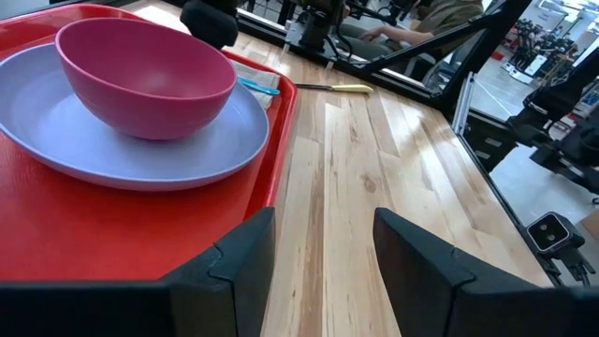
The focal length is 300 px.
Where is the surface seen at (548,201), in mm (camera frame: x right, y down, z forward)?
(2284, 282, 2764)

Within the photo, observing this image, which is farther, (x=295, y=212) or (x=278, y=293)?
(x=295, y=212)

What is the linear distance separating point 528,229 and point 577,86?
18.26 inches

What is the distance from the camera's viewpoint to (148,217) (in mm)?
247

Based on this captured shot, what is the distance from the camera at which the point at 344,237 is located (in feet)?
1.04

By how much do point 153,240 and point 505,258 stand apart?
414 mm

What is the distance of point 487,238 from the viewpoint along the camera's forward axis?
0.41 metres

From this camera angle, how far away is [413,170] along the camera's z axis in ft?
1.57

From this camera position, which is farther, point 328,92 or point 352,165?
point 328,92

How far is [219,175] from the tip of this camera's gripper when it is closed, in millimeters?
176

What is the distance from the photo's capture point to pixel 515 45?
4383 millimetres

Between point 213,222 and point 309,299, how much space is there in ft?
0.34

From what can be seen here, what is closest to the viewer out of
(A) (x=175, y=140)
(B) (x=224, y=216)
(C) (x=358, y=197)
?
(B) (x=224, y=216)

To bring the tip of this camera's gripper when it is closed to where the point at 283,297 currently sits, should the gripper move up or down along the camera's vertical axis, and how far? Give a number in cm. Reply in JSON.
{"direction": "down", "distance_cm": 8.1}

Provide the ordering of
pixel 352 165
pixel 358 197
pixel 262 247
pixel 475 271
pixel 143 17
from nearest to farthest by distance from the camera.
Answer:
pixel 475 271 → pixel 262 247 → pixel 358 197 → pixel 352 165 → pixel 143 17

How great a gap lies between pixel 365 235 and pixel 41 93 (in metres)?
0.36

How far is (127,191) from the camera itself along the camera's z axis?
259 mm

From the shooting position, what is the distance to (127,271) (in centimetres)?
20.9

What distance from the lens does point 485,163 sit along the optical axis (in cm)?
82.9

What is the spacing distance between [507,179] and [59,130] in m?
3.35

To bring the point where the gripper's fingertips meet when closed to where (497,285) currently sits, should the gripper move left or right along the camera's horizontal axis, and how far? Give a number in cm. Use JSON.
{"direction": "right", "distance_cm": 2.7}

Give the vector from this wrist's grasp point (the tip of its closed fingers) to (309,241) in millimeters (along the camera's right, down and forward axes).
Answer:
(-2, 49, 185)

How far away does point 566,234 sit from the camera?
38.4cm

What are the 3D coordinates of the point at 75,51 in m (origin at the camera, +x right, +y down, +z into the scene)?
(-0.199, -0.105, 0.264)

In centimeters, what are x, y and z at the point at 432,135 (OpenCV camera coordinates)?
(27.3, -7.5, 62.7)

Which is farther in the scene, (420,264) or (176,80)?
(176,80)

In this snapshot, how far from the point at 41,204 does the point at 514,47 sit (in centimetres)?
562.9
